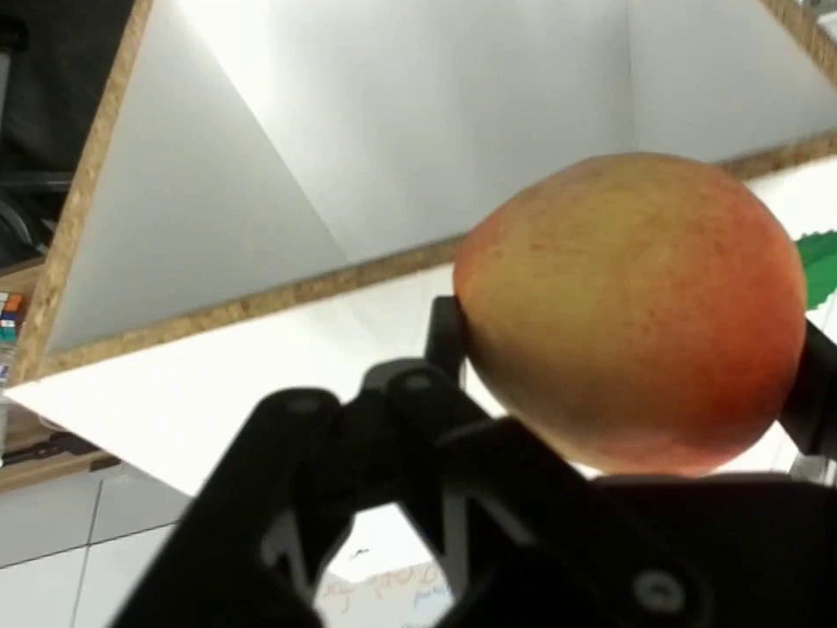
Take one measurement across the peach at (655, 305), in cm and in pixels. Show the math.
Actual size ≈ 7.1 cm
Opposite edges: (507, 409), (777, 220)
Apparent size = sqrt((777 - 507)^2 + (409 - 220)^2) = 330 px
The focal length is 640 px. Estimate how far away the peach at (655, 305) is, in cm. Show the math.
Depth = focal length * actual size / apparent size = 640 * 7.1 / 330 = 13.8 cm
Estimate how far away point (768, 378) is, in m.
0.13
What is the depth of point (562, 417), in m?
0.14
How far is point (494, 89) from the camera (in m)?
0.47
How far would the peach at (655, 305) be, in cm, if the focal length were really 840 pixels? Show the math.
Depth = focal length * actual size / apparent size = 840 * 7.1 / 330 = 18.1 cm
